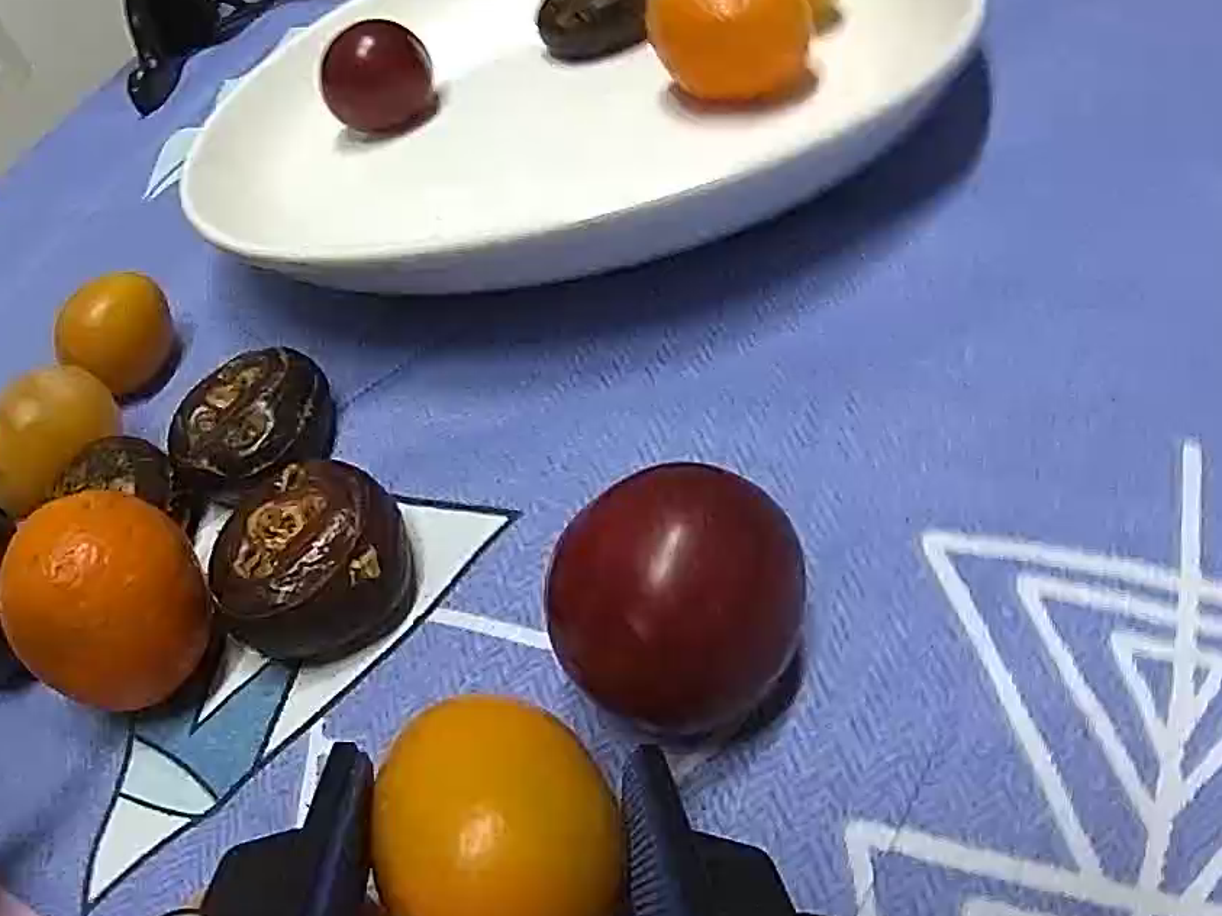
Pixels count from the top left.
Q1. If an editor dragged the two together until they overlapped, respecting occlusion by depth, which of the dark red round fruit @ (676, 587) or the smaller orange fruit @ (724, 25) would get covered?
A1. the smaller orange fruit

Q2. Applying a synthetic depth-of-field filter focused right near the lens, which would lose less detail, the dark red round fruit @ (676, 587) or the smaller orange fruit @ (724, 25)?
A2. the dark red round fruit

